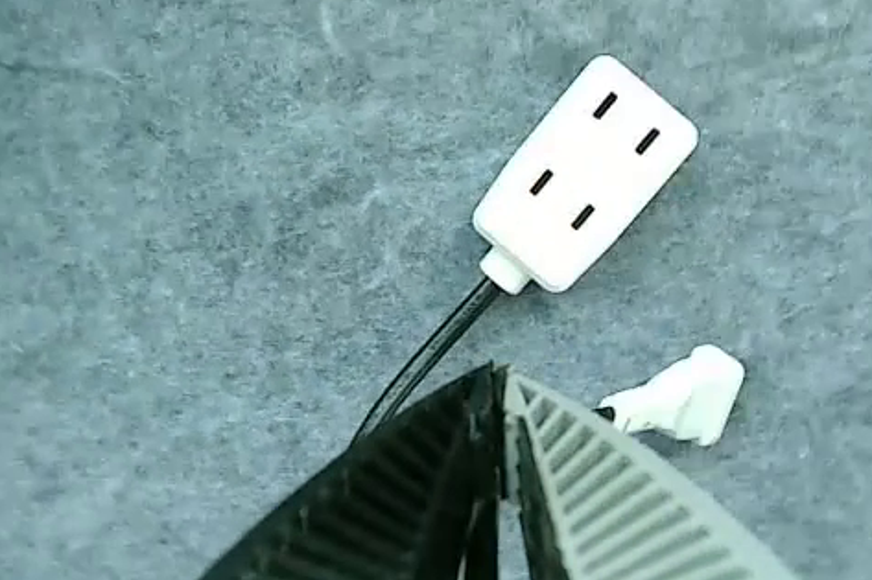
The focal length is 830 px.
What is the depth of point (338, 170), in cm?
20.4
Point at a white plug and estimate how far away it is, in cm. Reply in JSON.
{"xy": [683, 398], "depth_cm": 21.2}
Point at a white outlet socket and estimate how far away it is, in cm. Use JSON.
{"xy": [585, 174], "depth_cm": 18.6}
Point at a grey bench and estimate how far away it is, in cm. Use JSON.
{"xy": [176, 109], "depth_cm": 19.8}
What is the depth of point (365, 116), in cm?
20.2
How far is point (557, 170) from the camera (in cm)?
18.6
